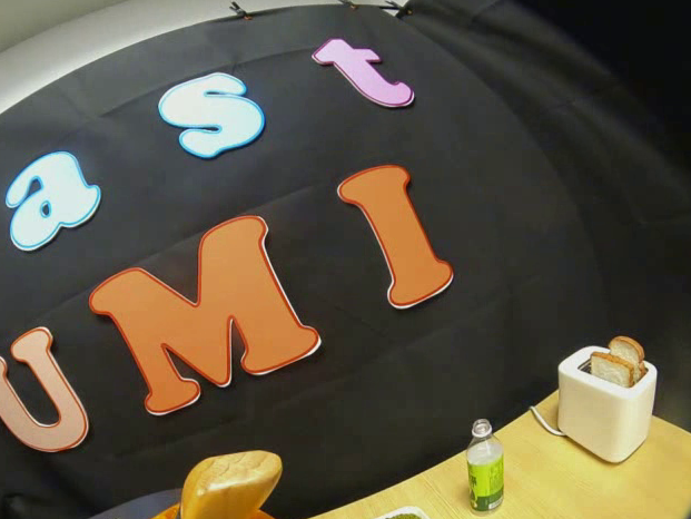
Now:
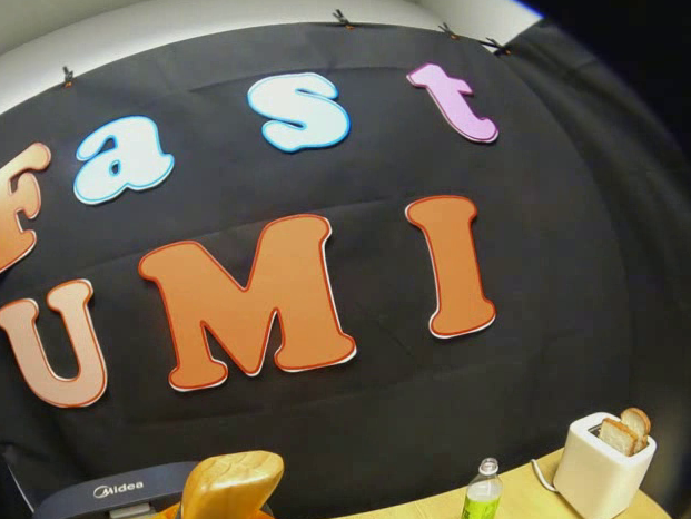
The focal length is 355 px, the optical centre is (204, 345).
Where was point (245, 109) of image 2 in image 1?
[159, 123]
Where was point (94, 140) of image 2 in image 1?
[20, 185]
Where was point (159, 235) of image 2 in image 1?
[103, 267]
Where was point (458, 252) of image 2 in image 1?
[401, 220]
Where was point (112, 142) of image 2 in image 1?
[38, 182]
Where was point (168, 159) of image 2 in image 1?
[94, 190]
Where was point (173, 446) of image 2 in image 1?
[166, 469]
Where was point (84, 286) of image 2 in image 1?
[42, 334]
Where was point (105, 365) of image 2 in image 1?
[81, 405]
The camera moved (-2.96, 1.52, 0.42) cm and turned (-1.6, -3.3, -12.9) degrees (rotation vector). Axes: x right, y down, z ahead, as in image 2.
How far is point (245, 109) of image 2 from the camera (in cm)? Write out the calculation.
In image 1: (159, 123)
Lens distortion: too large to triangulate
Estimated depth ≈ 57.6 cm
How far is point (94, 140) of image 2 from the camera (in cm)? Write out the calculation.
In image 1: (20, 185)
Lens distortion: too large to triangulate
Estimated depth ≈ 65.7 cm
